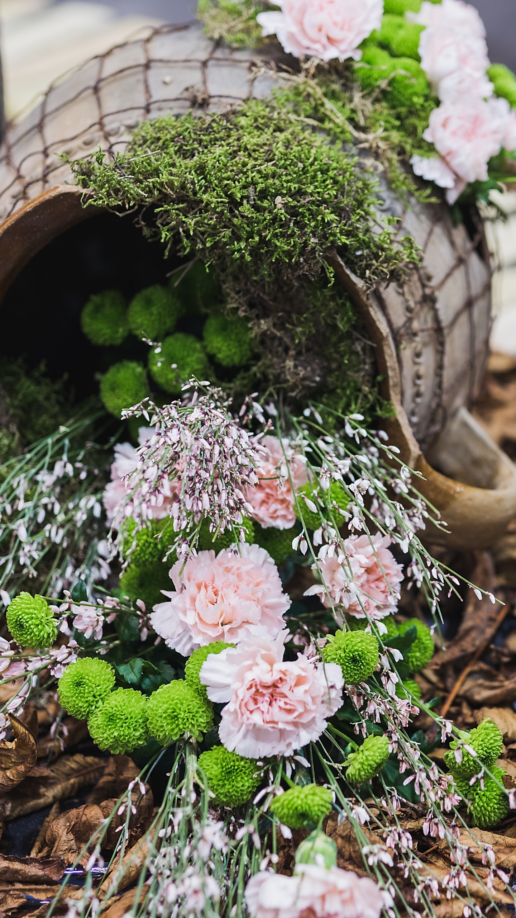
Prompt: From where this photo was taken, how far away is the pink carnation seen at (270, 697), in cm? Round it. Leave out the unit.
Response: 39

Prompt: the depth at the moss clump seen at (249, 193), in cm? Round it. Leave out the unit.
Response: 45

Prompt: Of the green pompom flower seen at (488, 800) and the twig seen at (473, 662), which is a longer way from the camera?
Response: twig

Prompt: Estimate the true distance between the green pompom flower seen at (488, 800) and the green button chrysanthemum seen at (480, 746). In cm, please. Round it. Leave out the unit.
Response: 3

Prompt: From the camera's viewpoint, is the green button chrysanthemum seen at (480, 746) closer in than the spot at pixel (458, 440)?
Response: yep

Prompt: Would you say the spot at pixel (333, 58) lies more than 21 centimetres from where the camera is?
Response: yep

